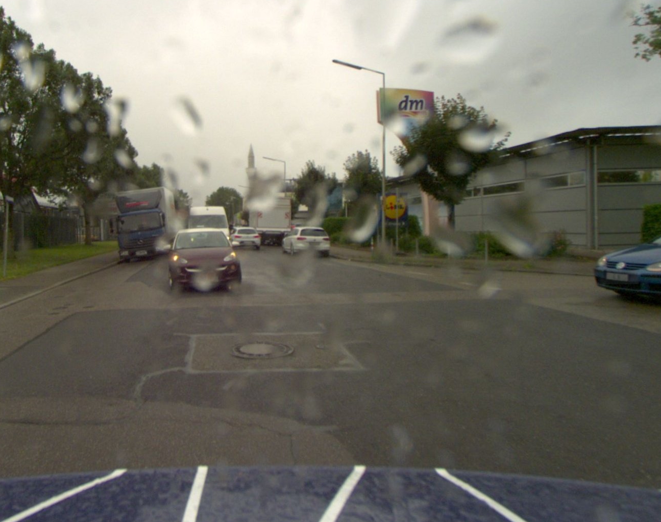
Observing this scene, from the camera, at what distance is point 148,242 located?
2056cm

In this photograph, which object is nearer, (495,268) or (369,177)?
(495,268)

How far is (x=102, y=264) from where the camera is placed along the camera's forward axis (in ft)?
65.6

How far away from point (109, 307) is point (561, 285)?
1026 centimetres

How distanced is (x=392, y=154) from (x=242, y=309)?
15.7 m

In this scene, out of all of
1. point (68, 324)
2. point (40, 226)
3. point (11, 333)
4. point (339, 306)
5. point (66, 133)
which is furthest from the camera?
point (40, 226)

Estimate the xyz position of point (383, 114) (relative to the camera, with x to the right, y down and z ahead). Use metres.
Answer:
(2.33, -7.62, 25.25)

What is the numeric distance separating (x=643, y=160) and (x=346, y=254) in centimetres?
1263

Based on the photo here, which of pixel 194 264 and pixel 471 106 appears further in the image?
pixel 471 106

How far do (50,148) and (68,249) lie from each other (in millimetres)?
12384

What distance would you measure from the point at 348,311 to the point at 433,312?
142 cm

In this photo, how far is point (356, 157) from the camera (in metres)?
33.4

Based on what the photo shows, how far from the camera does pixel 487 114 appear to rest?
68.2 feet

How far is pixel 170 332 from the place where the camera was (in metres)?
6.78

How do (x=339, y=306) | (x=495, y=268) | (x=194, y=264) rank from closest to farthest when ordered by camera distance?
(x=339, y=306), (x=194, y=264), (x=495, y=268)

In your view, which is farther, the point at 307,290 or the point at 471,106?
the point at 471,106

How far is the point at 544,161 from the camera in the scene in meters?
25.5

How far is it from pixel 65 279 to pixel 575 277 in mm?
15094

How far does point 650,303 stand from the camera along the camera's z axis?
10.1 m

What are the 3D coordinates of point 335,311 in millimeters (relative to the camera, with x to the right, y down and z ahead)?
(-34, 902, 8830)

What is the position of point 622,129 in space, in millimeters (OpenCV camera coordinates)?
(10860, -5287, 21900)

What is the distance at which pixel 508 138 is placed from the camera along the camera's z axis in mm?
21245

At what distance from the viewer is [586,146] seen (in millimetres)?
23025
